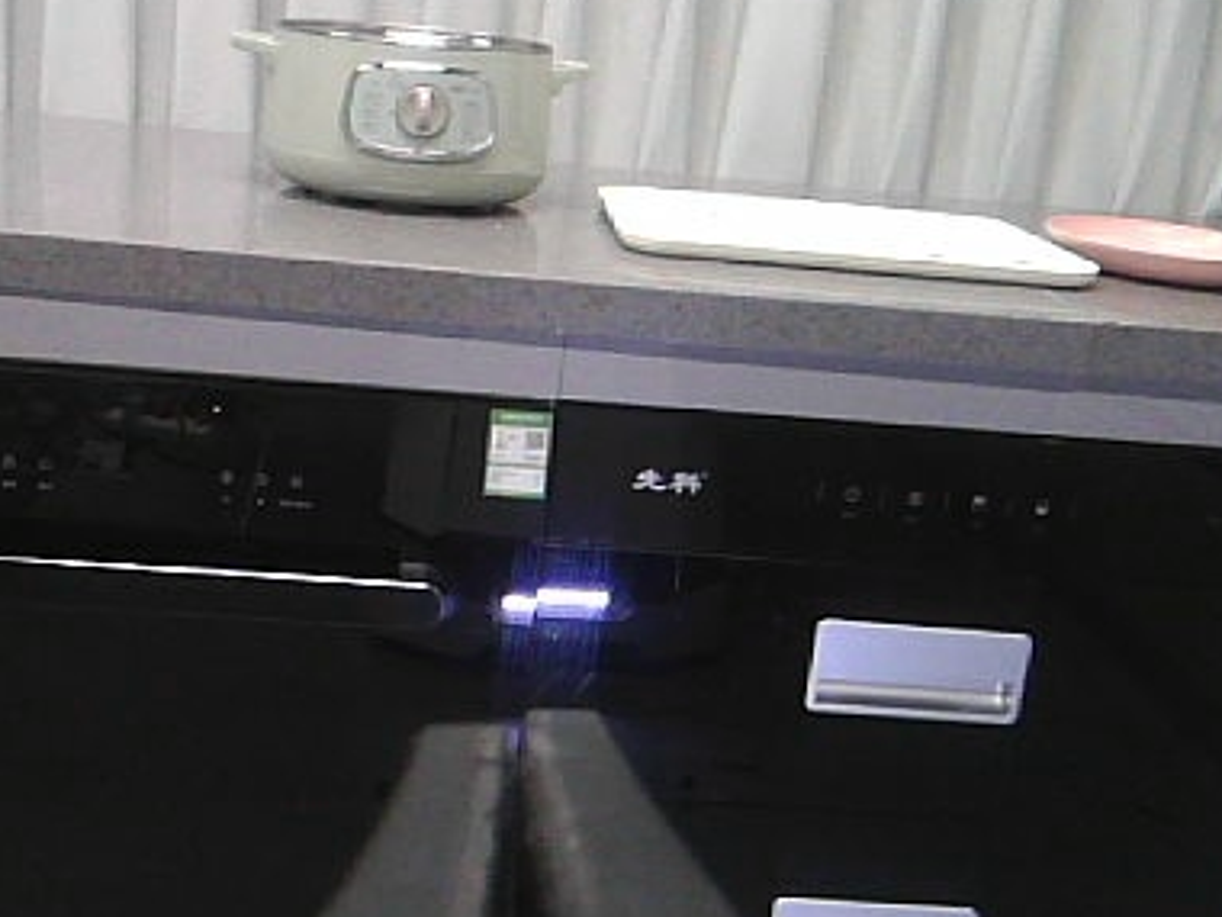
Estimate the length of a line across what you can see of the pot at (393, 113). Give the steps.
Actual span ≈ 23.1 cm
Edge pixels: (261, 106), (546, 122)
Apparent span = √((546 - 261)² + (122 - 106)²) = 285 px
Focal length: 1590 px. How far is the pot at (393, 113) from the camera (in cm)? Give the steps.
Depth = focal length · actual span / apparent span = 1590 · 23.1 / 285 = 128.9 cm
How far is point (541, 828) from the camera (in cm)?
10.0
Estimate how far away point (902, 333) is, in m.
1.058
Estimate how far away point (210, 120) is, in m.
1.673
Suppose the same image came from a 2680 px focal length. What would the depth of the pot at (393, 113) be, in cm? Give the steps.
Depth = focal length · actual span / apparent span = 2680 · 23.1 / 285 = 217.2 cm
